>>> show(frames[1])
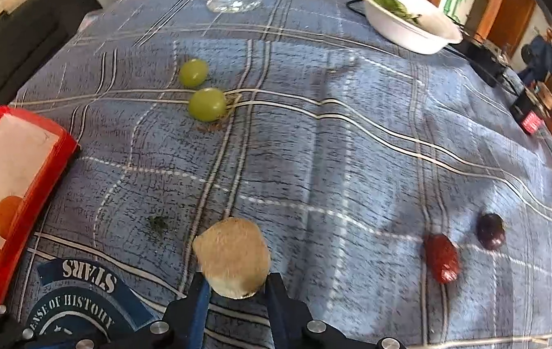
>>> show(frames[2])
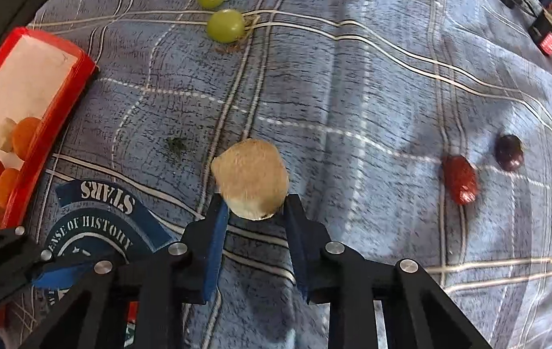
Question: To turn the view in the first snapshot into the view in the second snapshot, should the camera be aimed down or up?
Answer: down

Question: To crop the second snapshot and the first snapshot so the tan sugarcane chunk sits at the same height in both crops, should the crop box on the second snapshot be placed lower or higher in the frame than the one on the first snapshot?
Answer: higher

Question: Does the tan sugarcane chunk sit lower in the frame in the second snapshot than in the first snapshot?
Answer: no

